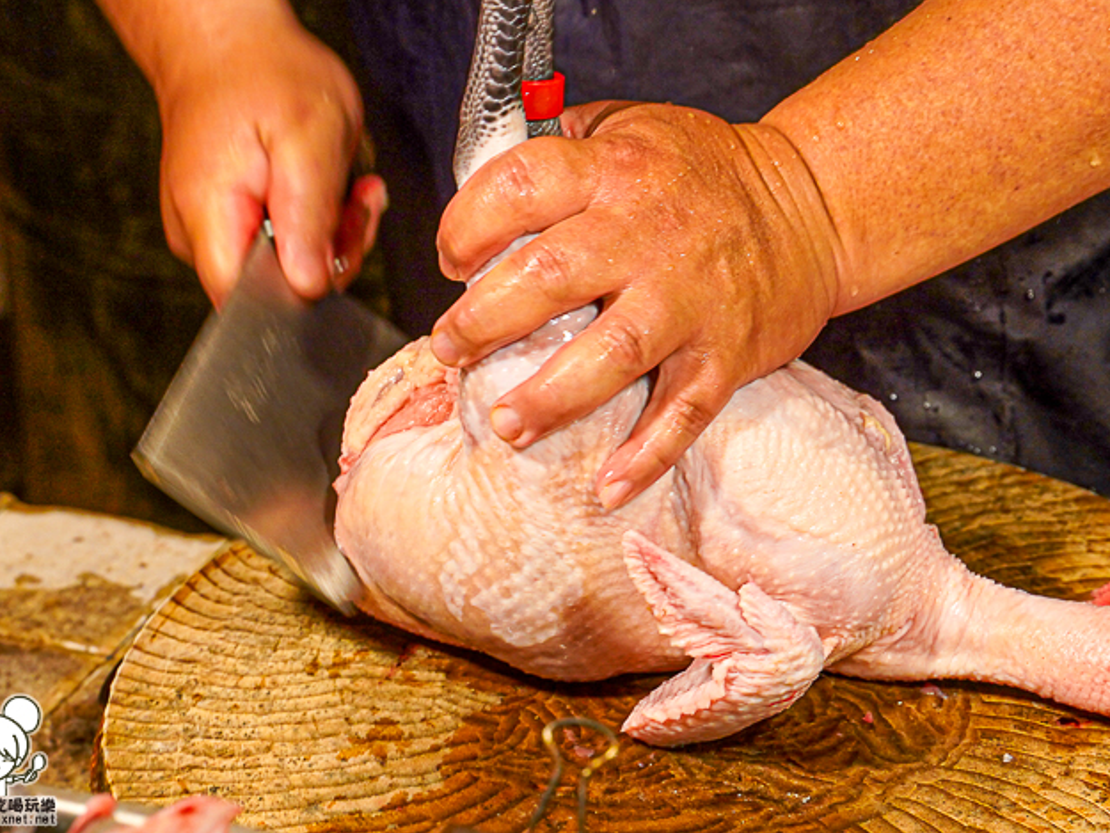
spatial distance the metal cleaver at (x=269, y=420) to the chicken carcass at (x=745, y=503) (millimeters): 171
